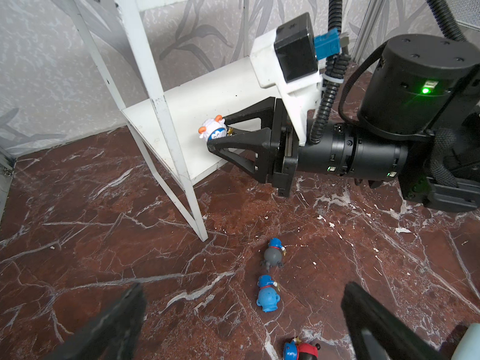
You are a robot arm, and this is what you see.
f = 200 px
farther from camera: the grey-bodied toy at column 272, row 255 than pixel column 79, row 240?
nope
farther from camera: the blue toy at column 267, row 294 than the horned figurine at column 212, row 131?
yep
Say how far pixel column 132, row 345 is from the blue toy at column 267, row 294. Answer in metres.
0.253 metres
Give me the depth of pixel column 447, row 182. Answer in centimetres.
17.2 centimetres
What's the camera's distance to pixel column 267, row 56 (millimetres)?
146 millimetres
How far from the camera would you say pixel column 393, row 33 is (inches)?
27.3 inches
